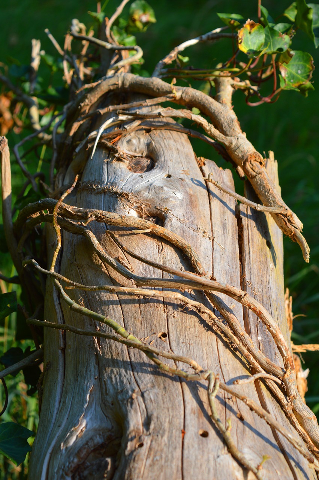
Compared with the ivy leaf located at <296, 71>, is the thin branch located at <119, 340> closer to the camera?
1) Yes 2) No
1
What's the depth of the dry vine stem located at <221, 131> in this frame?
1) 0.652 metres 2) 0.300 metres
1
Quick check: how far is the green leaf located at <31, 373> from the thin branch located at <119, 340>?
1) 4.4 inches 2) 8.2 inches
2
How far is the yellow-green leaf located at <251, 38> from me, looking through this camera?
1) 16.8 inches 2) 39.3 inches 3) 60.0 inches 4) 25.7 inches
4
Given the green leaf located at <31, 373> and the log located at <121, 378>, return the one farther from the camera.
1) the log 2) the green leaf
2
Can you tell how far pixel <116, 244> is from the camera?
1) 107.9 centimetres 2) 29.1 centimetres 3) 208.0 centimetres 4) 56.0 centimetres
4
